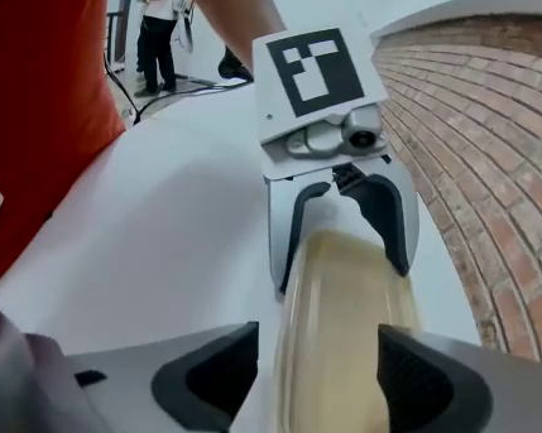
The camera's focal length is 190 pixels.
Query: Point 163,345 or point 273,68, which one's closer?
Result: point 163,345
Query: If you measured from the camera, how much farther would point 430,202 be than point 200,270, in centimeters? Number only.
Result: 30
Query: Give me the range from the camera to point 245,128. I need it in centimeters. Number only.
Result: 35
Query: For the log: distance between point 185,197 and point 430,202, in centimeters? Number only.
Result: 63
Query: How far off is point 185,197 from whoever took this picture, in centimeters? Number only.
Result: 21
